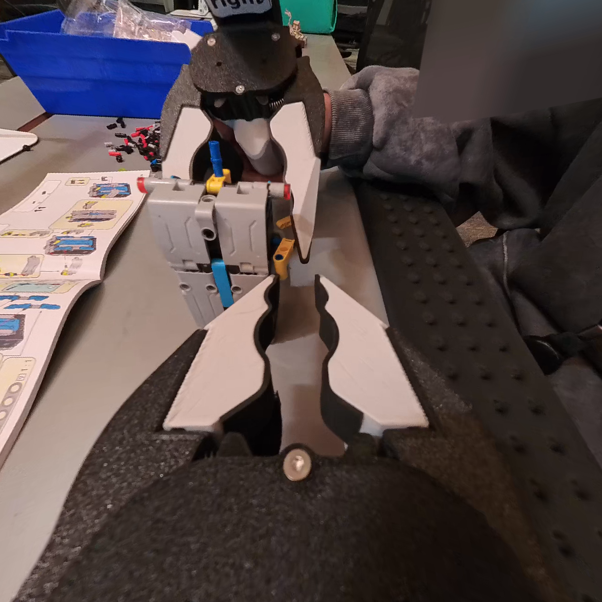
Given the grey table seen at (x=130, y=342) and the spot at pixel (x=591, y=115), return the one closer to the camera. The grey table seen at (x=130, y=342).
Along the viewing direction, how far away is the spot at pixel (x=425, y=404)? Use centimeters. 6.8 cm.
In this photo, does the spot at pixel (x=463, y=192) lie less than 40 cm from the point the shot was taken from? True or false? True.
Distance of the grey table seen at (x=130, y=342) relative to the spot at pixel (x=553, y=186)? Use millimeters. 450 mm.
